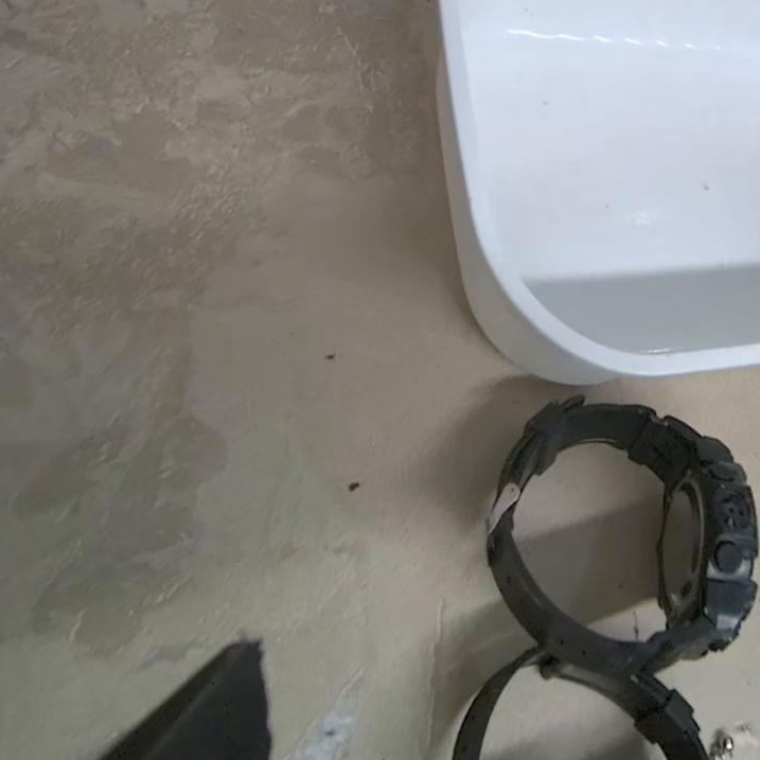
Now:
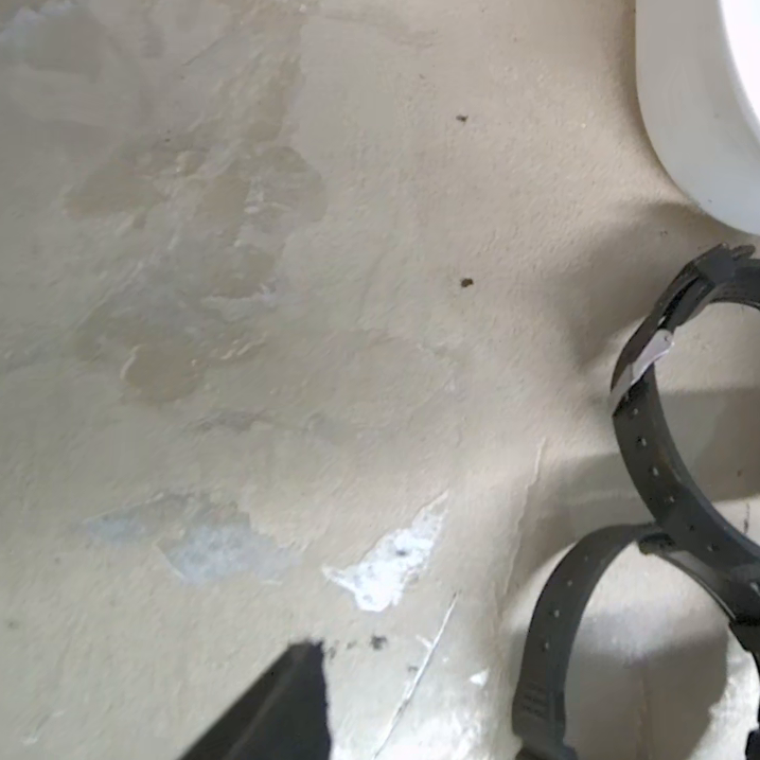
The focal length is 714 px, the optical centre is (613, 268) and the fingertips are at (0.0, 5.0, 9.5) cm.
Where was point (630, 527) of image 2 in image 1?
[521, 657]
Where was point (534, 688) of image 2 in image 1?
out of view
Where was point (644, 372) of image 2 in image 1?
[499, 521]
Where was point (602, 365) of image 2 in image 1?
[479, 525]
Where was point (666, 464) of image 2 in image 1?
[528, 593]
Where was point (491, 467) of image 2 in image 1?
[398, 637]
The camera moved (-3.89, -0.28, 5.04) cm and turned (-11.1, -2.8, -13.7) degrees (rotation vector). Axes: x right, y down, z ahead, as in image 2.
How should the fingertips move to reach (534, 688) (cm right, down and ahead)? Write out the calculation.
In image 1: out of view, so can't triangulate
Depth by eye: about 15.4 cm
Right of the camera: about -1.7 cm
Down from the camera: about 8.5 cm
From the fingertips = (right, down, depth) - fingertips = (-1.7, 8.5, 15.4) - (0.0, 5.0, 9.5) = (-1.7, 3.5, 5.9) cm
Would closing now pinch that exact spot? no
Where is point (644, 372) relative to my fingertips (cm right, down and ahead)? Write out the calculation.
In image 1: (499, 521)
Lens distortion: small
Corrected for the turn = (499, 521) rotated by (11.1, 2.8, 13.7) degrees = (501, 346)
Parallax in x = 501 - 644 = -143 px
Pixels from centre = 501 - 613 = -112 px
Depth = (focal length * move right - pixels from centre * move ahead) / parallax = (714 * (-3.89) - (-112) * 5.04) / (-143) = (-2777.46 - (-564.48)) / (-143) = -2212.98 / (-143) = 15.5 cm
Right of the camera: about 0.7 cm
Down from the camera: about 2.1 cm
From the fingertips = (right, down, depth) - fingertips = (0.7, 2.1, 15.5) - (0.0, 5.0, 9.5) = (0.7, -2.9, 6.0) cm
Would closing now pinch that exact spot? no
